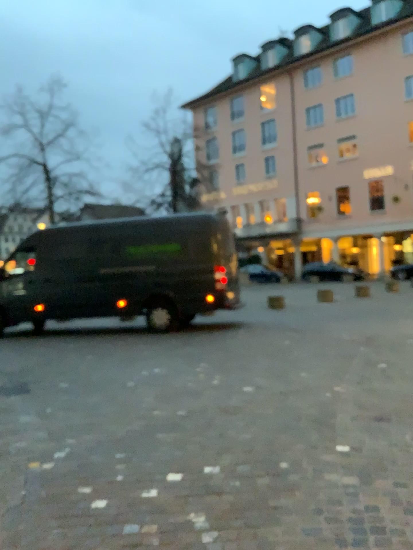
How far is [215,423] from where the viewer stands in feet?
13.5

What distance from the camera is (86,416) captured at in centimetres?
457

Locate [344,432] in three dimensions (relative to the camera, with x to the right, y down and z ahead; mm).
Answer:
(1103, 1297, 3697)

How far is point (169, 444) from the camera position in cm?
369

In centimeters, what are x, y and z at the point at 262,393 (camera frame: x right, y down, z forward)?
(60, 132, 494)

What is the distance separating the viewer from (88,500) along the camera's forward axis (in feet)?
9.30

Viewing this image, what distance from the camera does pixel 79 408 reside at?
486 cm

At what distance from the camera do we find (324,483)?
286 cm

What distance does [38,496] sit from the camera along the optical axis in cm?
295

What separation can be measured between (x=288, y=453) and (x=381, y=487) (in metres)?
0.74

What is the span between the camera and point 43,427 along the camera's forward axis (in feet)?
14.3

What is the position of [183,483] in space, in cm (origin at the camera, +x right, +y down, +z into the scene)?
(-15, 138, 300)

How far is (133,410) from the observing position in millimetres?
4656

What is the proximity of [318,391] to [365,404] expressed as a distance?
1.99 ft
